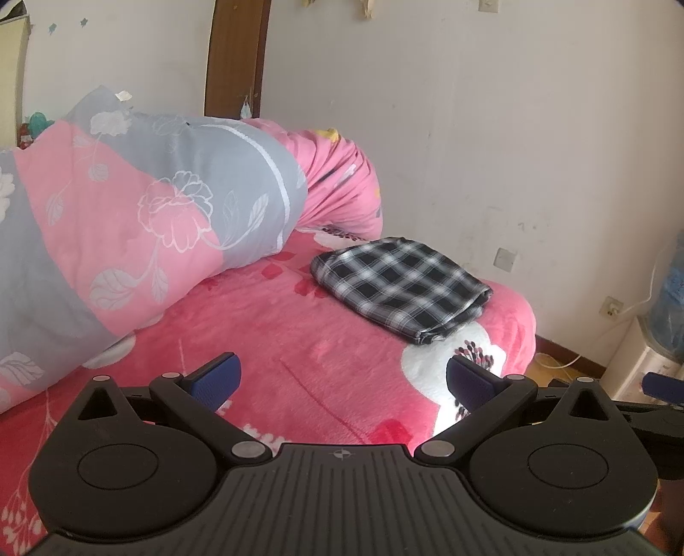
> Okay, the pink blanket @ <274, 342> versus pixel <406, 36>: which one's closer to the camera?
The pink blanket @ <274, 342>
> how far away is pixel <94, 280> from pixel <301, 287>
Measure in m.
0.346 metres
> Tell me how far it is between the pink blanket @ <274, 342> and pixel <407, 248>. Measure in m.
0.332 metres
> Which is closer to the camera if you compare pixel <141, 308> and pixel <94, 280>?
Pixel <94, 280>
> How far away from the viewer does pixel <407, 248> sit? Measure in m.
0.617 metres
